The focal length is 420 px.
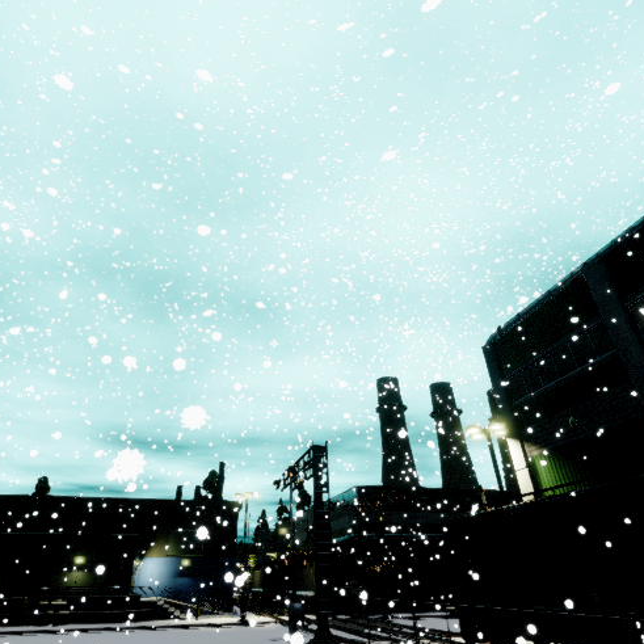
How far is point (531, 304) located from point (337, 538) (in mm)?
32620

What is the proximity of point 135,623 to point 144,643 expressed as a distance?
10.7 meters

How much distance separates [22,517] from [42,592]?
11.7m

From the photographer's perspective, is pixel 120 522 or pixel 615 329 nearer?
pixel 615 329

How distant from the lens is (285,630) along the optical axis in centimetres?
2874

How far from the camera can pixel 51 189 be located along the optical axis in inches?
189

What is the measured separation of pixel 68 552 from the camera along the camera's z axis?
36175 millimetres

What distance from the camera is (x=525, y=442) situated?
23223mm

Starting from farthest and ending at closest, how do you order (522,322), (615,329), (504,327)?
1. (504,327)
2. (522,322)
3. (615,329)

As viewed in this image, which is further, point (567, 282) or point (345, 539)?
point (345, 539)

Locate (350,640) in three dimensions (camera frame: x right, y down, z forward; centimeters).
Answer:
(132, 1534, 2063)

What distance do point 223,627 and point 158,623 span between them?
527 cm

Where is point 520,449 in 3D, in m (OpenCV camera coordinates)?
(10.55, 6.81, 23.23)

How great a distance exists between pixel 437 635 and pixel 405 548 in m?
19.2

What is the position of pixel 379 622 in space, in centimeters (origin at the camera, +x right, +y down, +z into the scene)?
(412, 2202, 3152)

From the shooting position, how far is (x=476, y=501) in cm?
4748

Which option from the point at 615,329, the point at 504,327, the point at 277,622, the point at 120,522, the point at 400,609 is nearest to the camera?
the point at 615,329

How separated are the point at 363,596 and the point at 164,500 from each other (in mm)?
44503

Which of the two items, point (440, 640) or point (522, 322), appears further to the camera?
point (522, 322)

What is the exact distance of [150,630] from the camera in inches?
1183

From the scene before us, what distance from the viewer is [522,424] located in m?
23.5

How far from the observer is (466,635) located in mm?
18926

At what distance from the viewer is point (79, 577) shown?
1405 inches
